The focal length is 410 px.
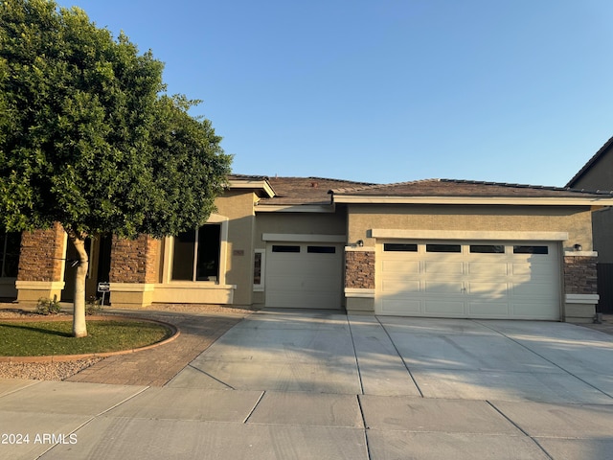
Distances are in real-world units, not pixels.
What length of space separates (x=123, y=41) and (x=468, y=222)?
1037 cm

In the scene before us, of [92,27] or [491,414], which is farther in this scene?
[92,27]

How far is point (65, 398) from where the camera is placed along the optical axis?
5141 mm

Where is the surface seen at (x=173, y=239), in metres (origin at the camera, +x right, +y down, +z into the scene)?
(-4.54, 0.31, 14.05)

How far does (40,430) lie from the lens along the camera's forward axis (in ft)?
13.7

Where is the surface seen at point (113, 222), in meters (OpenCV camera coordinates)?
(-3.50, -0.13, 7.45)

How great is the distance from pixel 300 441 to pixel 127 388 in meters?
2.79

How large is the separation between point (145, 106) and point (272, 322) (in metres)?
6.31

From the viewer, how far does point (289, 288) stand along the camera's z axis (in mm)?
14109

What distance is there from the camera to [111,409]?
4.82 meters

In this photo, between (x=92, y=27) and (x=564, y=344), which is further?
(x=564, y=344)

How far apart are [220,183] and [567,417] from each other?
317 inches

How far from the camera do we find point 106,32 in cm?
733

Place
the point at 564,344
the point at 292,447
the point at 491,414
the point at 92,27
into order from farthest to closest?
the point at 564,344
the point at 92,27
the point at 491,414
the point at 292,447

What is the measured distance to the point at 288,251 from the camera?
14.3 m

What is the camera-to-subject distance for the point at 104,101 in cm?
687

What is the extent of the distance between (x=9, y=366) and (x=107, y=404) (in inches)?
103

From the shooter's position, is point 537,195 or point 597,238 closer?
point 537,195

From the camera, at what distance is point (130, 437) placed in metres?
4.12

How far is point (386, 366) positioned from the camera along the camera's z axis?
7059mm

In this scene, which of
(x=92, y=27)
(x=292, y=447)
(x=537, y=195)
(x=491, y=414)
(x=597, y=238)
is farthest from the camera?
(x=597, y=238)

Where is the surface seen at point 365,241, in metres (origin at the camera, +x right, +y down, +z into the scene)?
(1.85, 0.38, 12.87)

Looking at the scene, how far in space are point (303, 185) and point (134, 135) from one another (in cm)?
1332
